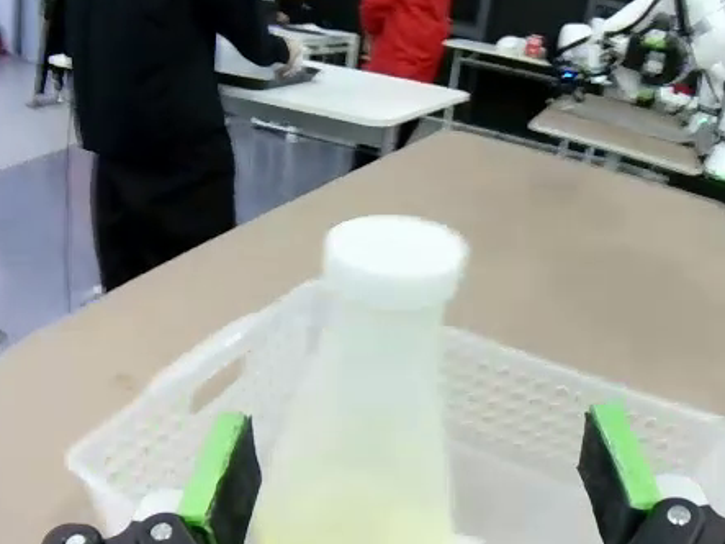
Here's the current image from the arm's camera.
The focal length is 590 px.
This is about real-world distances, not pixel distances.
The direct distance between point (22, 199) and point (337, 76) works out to 2.19 m.
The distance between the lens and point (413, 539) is 0.25 m.
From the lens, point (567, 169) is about 1.01 m away.
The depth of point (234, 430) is 0.13 m.
